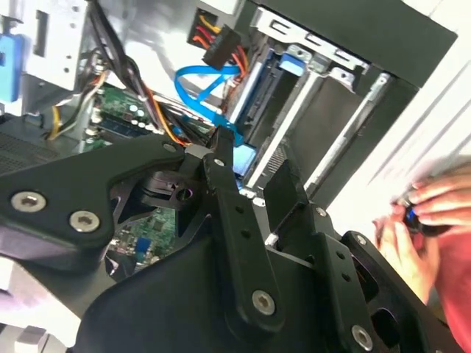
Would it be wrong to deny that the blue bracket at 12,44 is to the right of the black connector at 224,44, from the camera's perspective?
No.
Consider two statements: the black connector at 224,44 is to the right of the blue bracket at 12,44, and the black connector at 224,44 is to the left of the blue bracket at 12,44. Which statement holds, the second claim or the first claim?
The first claim.
